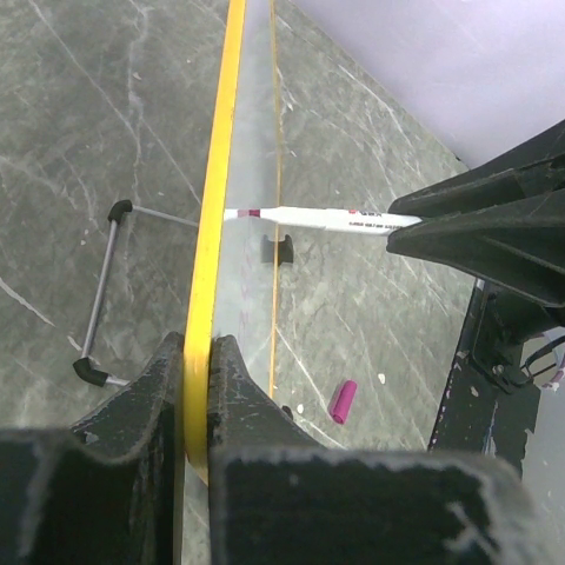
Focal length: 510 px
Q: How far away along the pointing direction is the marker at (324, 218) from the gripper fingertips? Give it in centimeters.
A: roughly 8.4 cm
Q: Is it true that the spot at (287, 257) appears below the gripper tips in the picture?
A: nope
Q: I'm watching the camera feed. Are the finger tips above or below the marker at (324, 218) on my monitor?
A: below
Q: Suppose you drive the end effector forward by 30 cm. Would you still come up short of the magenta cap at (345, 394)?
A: nope
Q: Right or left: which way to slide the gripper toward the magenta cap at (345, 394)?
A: right
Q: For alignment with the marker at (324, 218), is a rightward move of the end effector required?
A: yep
